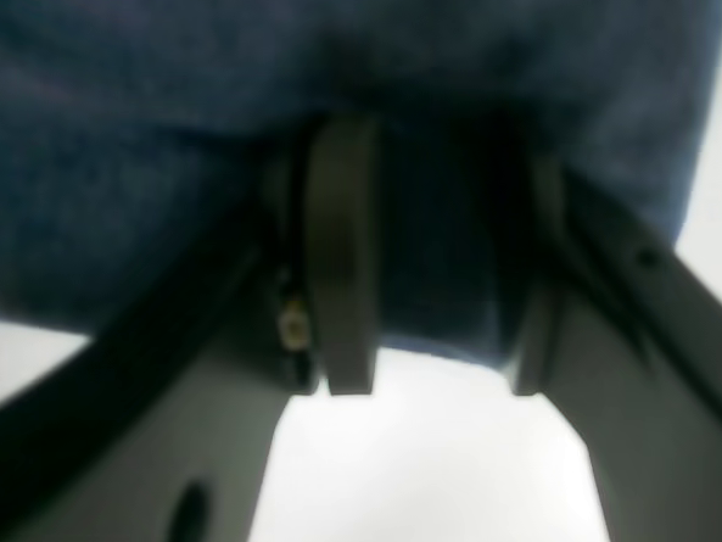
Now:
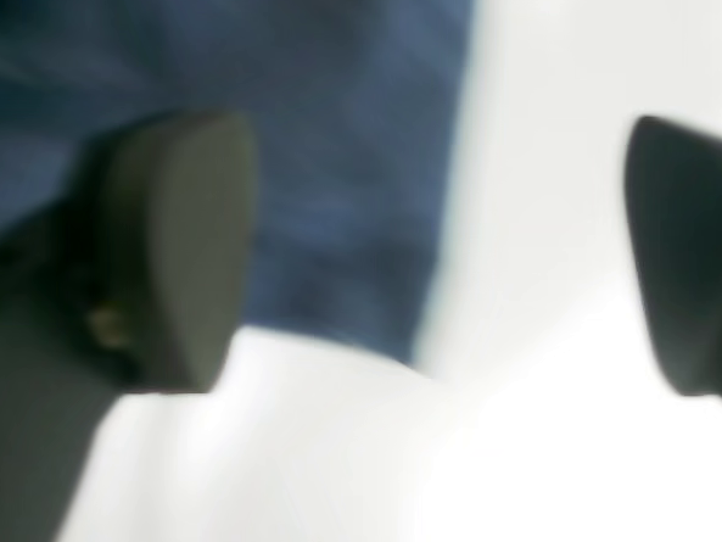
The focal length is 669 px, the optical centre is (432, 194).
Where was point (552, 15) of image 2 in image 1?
out of view
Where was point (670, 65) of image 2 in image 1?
out of view
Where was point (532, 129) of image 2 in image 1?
out of view
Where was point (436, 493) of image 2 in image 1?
out of view
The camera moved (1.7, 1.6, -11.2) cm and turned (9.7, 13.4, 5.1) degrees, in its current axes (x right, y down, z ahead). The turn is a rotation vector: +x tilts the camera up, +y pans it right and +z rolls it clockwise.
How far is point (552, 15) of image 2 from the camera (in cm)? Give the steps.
Same point in image 1: out of view, so can't triangulate
Estimated depth ~ 25.3 cm
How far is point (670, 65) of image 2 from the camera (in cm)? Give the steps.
Same point in image 1: out of view, so can't triangulate
Estimated depth ~ 26.5 cm
